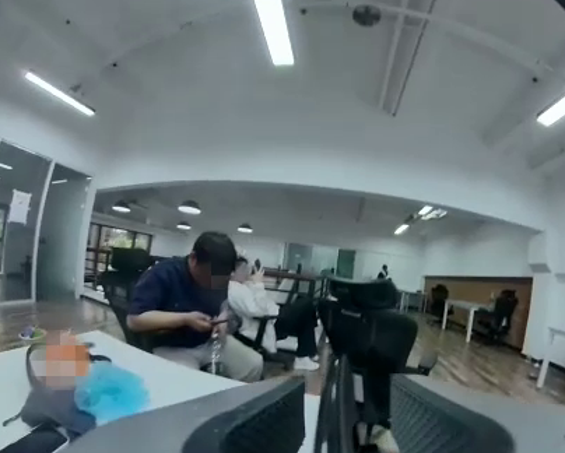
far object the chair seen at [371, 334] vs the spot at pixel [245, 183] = spot at pixel [245, 183]
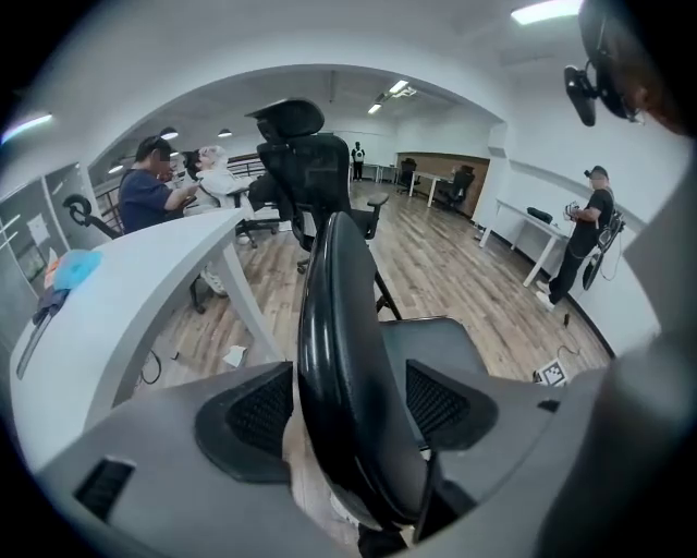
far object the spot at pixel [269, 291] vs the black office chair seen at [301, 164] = spot at pixel [269, 291]
